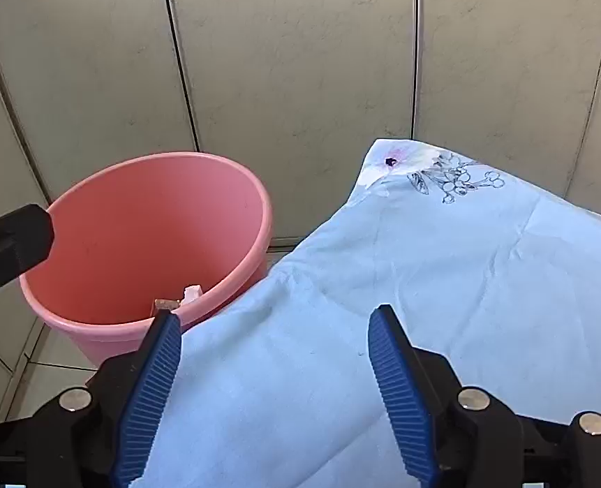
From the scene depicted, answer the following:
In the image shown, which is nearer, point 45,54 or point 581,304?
point 581,304

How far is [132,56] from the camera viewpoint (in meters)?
0.64

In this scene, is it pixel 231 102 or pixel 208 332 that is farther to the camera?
pixel 231 102

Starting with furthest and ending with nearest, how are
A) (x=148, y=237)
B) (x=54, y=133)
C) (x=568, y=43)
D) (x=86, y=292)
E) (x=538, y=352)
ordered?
1. (x=54, y=133)
2. (x=568, y=43)
3. (x=148, y=237)
4. (x=86, y=292)
5. (x=538, y=352)

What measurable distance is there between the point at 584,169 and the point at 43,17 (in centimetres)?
114.0

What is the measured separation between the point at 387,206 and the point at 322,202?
528 mm

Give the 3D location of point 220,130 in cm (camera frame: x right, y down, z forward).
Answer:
(-14.3, -20.4, 75.1)

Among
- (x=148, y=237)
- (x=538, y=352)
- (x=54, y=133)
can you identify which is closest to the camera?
(x=538, y=352)

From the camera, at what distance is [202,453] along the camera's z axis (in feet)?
0.70

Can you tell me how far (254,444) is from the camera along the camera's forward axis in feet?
0.71

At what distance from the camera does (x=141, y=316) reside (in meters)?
0.48

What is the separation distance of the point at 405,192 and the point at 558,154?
64.5cm

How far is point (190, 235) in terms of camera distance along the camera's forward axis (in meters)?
0.47

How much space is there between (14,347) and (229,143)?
598 mm

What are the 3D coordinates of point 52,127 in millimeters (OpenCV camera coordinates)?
(-488, -223, 725)

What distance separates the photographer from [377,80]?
68.5 centimetres

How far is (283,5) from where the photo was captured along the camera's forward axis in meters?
0.59

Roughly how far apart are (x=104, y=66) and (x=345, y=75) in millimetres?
421

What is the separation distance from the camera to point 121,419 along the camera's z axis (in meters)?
0.07

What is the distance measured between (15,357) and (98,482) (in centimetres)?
85.8

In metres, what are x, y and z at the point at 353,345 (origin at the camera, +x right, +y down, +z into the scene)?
(0.033, 0.063, 0.261)

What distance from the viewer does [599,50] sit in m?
0.62

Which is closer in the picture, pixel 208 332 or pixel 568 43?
pixel 208 332
